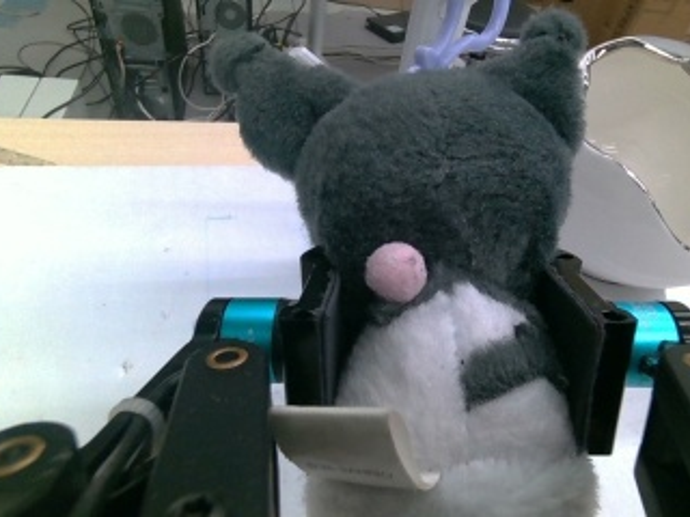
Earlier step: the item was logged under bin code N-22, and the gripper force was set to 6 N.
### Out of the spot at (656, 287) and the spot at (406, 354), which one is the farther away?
The spot at (656, 287)

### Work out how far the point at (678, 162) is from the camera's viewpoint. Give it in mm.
~259 mm

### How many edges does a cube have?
12 edges

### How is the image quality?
The image is evenly lit but a little soft and grainy.

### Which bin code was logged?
N-22

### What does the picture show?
A grey and white plush toy is held between two black gripper jaws above a white surface, with cables and computer equipment in the background.

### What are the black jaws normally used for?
Gripping and holding objects

